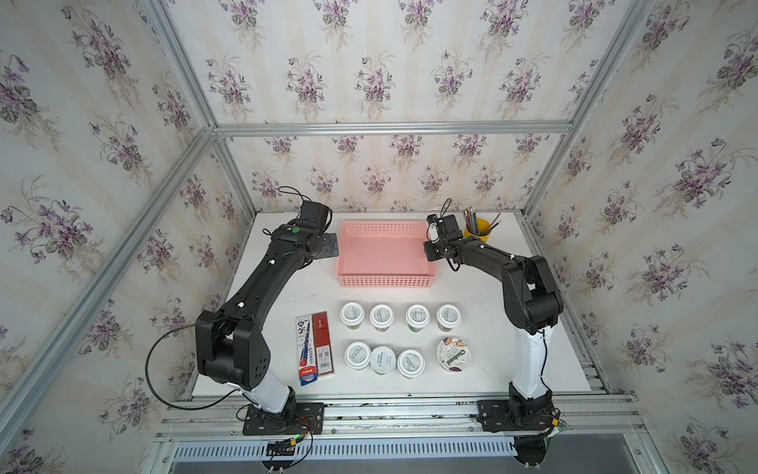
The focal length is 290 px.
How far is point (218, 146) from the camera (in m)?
0.98
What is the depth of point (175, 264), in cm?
81.3
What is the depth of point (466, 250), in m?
0.73
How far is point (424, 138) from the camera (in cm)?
103.4
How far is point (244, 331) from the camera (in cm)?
42.5
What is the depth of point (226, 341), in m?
0.48
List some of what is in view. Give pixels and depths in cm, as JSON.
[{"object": "red pencil box", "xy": [323, 345], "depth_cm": 86.0}, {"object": "pencils in cup", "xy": [467, 212], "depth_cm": 99.4}]
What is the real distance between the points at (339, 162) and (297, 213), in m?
0.32
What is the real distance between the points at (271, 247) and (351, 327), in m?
0.43
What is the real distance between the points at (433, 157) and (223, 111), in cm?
72.6
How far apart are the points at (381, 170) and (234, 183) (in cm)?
56.8
